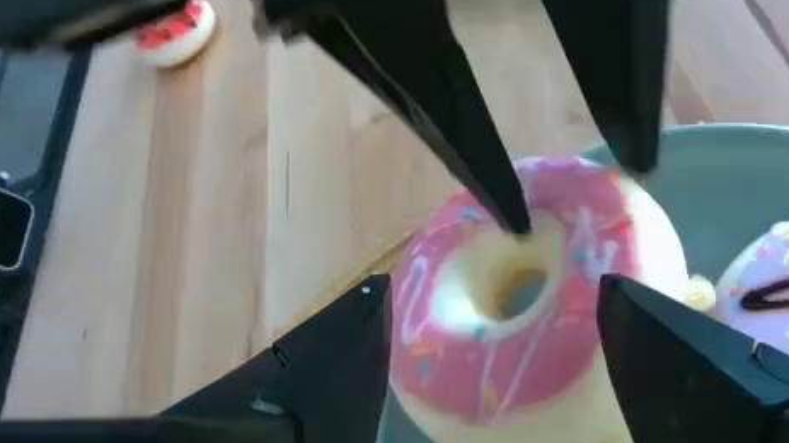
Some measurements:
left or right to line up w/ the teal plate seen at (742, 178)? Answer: right
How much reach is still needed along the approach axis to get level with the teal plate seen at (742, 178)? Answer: 72 mm
